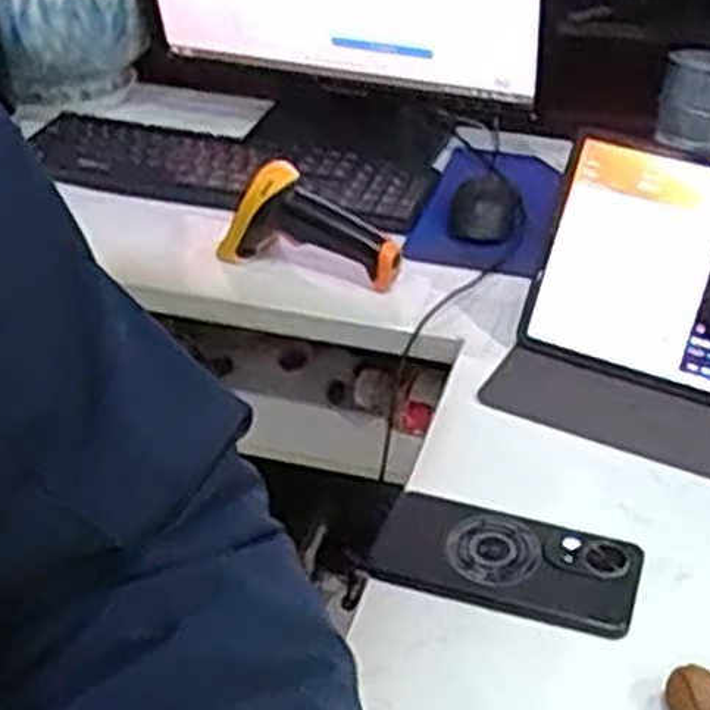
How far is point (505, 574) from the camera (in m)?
0.65
